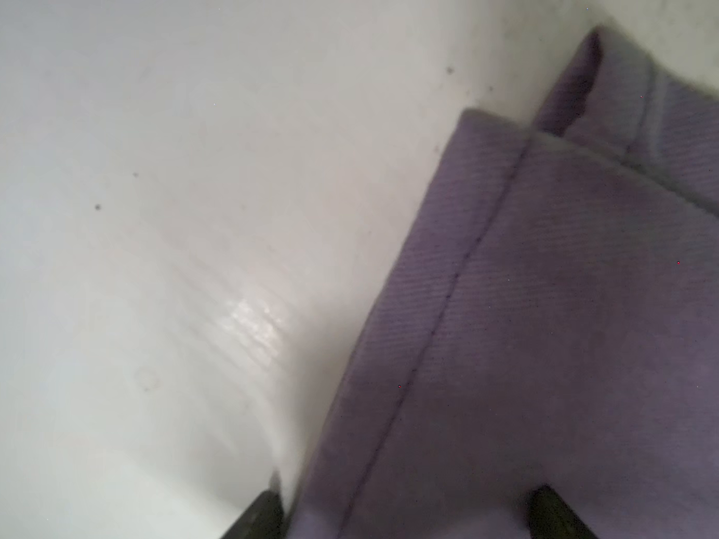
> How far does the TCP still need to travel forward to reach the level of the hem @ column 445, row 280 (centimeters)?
Looks like 0.7 cm.
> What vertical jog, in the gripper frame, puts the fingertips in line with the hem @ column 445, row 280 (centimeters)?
Go 5.9 cm up.
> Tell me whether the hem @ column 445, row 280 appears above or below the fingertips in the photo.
The hem @ column 445, row 280 appears above the fingertips in the photo.
